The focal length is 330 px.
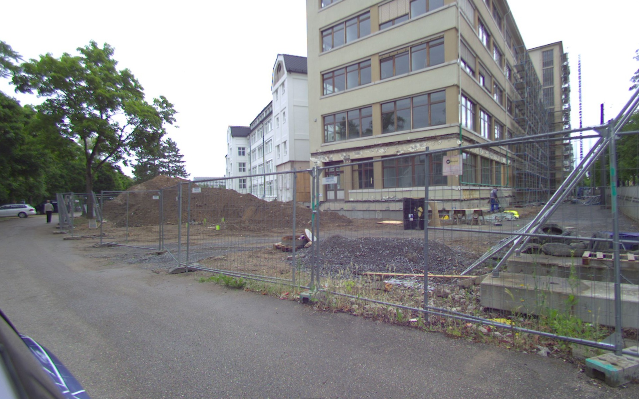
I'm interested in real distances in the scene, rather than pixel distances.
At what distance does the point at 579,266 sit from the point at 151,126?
22542 mm

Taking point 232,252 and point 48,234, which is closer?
point 232,252

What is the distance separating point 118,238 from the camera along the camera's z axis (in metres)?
14.6

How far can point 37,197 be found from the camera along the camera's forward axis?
53502 mm

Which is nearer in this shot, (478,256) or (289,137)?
(478,256)

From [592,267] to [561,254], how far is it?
2.99 ft

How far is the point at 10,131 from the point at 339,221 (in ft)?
87.2

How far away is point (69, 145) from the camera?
20048 mm

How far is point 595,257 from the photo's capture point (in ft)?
16.8

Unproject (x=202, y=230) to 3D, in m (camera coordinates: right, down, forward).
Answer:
(-5.81, 1.63, 17.27)

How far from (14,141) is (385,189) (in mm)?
29571

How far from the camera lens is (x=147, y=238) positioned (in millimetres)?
14082

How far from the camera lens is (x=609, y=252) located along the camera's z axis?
5.32 metres

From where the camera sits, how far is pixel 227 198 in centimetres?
2274

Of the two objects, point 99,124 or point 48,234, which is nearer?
point 48,234

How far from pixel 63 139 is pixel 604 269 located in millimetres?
30504

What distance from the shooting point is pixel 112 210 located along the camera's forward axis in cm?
2619

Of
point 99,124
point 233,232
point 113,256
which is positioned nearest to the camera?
point 113,256

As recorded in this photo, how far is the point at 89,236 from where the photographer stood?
15209mm

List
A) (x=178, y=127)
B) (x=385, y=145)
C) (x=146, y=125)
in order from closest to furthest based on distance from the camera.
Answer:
(x=146, y=125) < (x=178, y=127) < (x=385, y=145)

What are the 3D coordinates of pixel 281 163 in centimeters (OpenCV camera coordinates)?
(-450, -461, 4518)

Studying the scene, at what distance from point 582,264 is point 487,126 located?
1162 inches

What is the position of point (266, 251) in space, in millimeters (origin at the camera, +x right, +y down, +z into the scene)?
(-1349, 1429, 9246)
